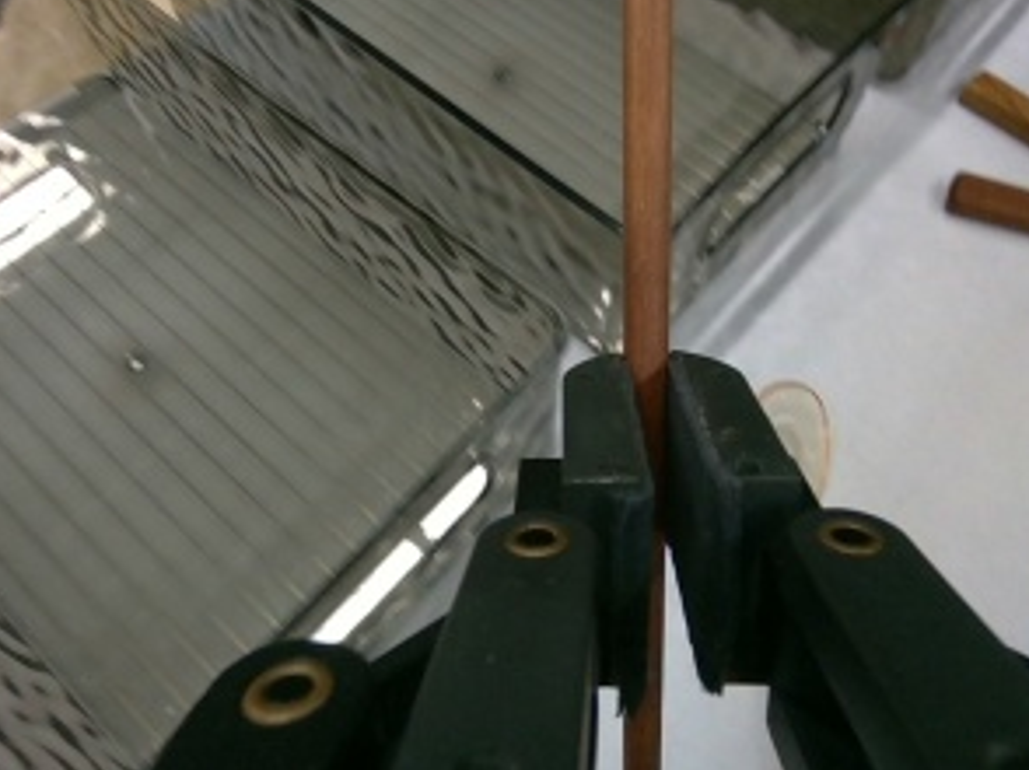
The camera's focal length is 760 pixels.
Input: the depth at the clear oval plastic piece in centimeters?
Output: 26.3 cm.
